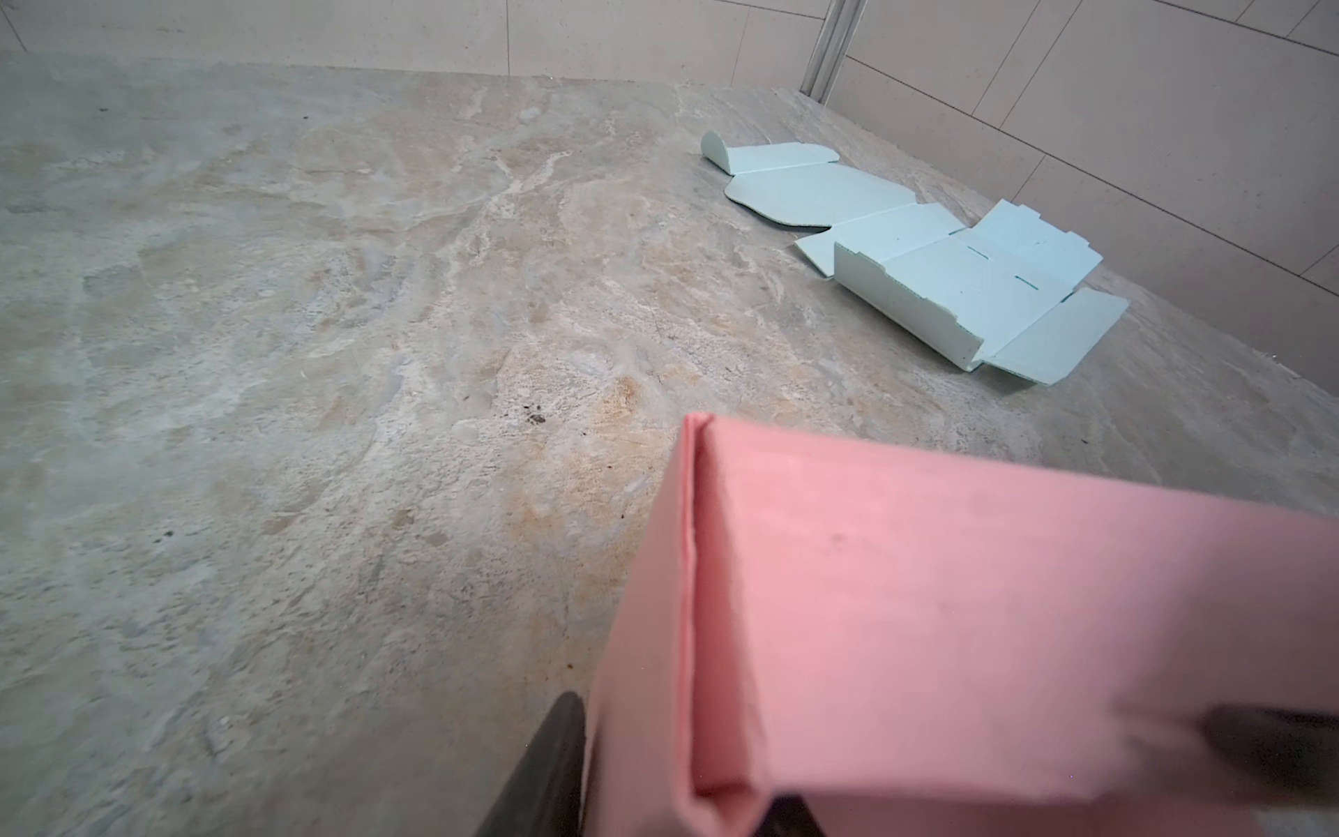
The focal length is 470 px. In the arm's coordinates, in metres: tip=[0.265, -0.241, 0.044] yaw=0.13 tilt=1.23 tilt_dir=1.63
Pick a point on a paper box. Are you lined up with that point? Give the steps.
Paper box: at (942, 616)
Going straight down, the gripper lands at: (642, 716)
Gap right in the picture ≈ 0.020 m
Gap up in the picture ≈ -0.007 m (measured in the arm's xy plane; from this camera angle, the point appears above the landing spot)
Picture right, in the arm's axes = (cos(yaw), sin(yaw)) = (cos(0.13), sin(0.13)) = (0.992, 0.130)
Picture up, in the arm's axes = (-sin(yaw), cos(yaw)) = (-0.130, 0.992)
Move = gap right × picture right + gap up × picture up = 0.020 × (0.992, 0.130) + (-0.007) × (-0.130, 0.992) = (0.021, -0.004) m
Target = tip + move = (0.265, -0.241) + (0.021, -0.004) = (0.286, -0.245) m
Distance to move = √(0.021² + (-0.004)²) = 0.021 m
Lined up (within 0.02 m)? 0.021 ≥ 0.02, so no
